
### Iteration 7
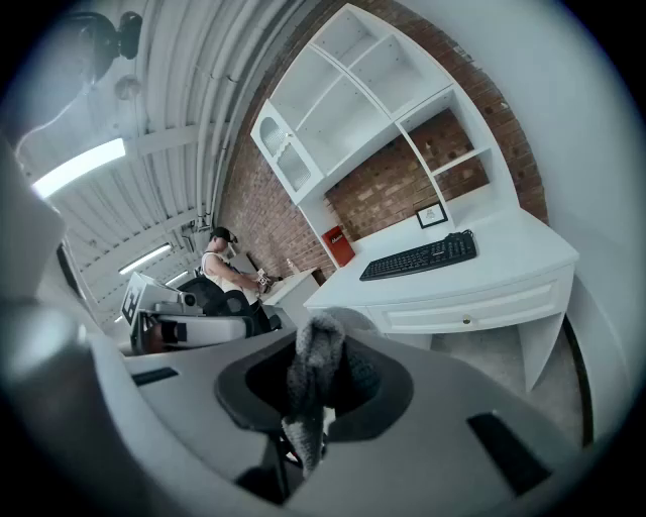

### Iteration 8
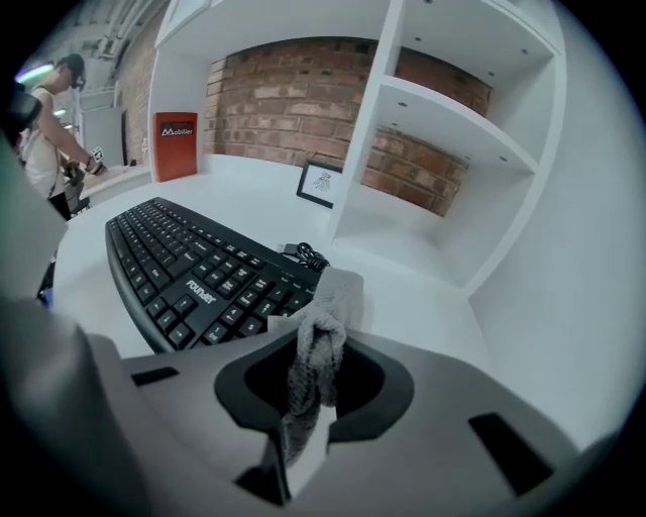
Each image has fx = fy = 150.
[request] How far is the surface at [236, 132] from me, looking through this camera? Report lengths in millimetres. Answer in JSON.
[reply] {"estimate_mm": 496}
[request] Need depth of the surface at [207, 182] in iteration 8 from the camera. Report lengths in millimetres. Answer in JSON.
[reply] {"estimate_mm": 425}
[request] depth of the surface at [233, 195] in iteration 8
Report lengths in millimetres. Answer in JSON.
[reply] {"estimate_mm": 359}
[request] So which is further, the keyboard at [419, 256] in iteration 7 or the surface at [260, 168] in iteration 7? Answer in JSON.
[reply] {"estimate": "surface at [260, 168] in iteration 7"}
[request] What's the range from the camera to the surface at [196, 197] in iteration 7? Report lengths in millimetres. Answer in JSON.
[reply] {"estimate_mm": 2391}
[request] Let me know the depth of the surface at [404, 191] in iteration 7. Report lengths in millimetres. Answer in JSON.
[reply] {"estimate_mm": 820}
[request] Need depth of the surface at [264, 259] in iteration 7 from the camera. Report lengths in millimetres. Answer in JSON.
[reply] {"estimate_mm": 2408}
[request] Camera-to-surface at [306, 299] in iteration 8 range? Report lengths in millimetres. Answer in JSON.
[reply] {"estimate_mm": 137}
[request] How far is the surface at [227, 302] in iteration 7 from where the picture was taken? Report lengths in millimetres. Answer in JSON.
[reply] {"estimate_mm": 703}
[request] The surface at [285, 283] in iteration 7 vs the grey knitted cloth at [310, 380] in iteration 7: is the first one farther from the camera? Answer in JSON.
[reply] {"estimate": true}
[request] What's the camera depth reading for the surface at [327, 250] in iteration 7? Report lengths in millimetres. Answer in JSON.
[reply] {"estimate_mm": 1025}
